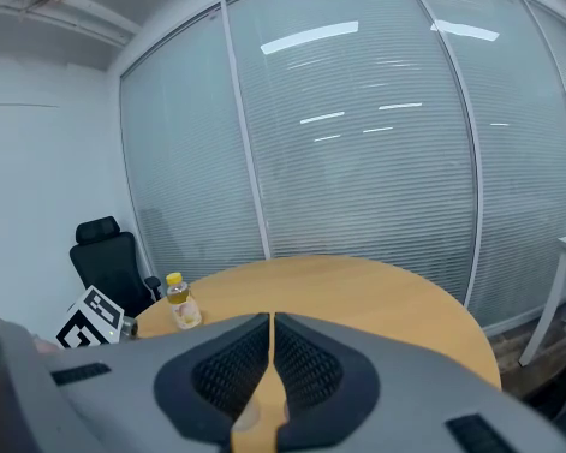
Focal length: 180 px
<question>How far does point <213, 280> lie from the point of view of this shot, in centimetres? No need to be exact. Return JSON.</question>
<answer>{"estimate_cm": 77}</answer>
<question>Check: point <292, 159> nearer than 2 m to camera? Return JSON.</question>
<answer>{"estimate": true}</answer>
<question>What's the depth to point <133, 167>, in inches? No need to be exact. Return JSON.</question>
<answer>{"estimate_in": 43}</answer>
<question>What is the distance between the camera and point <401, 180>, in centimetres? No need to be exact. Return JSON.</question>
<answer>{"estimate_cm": 73}</answer>
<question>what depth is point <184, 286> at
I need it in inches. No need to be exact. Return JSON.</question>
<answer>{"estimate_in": 17}</answer>
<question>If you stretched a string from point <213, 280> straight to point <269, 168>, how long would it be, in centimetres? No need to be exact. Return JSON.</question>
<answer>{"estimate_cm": 59}</answer>
